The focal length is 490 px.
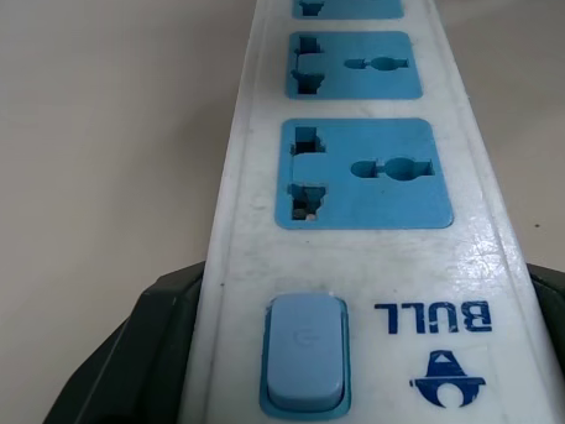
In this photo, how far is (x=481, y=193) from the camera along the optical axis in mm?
91

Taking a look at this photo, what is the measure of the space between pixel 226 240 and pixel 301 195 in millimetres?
18

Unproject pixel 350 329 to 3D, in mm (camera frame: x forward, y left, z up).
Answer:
(73, -10, -18)

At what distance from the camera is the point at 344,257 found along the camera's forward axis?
0.082 meters

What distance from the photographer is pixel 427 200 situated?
0.294 feet

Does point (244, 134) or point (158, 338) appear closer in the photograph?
point (158, 338)

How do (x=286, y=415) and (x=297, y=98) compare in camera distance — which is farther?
(x=297, y=98)

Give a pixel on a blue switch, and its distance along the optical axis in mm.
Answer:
[305, 354], 68 mm

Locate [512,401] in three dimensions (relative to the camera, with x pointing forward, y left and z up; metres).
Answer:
(0.064, -0.032, -0.026)

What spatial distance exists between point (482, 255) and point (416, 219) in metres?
0.013

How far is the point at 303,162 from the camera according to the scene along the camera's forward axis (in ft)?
0.323

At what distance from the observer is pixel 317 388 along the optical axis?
6.5 cm

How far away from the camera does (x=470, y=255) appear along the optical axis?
8.0 centimetres

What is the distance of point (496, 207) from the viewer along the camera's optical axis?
8.8 cm

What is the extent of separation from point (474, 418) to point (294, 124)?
0.069 meters

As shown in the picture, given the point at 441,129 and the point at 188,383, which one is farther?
the point at 441,129

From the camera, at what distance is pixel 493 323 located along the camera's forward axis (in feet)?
0.235
